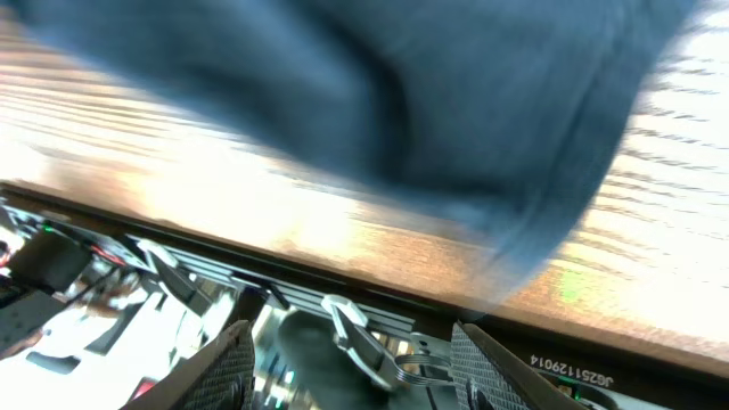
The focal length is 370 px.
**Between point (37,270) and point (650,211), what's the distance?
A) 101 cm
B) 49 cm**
B

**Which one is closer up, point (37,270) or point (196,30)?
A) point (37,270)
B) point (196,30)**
B

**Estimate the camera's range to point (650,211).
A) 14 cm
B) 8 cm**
A

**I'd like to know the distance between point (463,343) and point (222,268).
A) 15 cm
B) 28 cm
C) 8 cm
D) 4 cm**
B

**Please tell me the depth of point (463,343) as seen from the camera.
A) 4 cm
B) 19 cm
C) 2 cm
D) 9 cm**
D

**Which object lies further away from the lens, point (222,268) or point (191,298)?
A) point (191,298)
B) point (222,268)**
A

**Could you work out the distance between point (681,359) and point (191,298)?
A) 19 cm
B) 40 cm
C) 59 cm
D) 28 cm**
B

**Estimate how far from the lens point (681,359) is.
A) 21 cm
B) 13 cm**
A

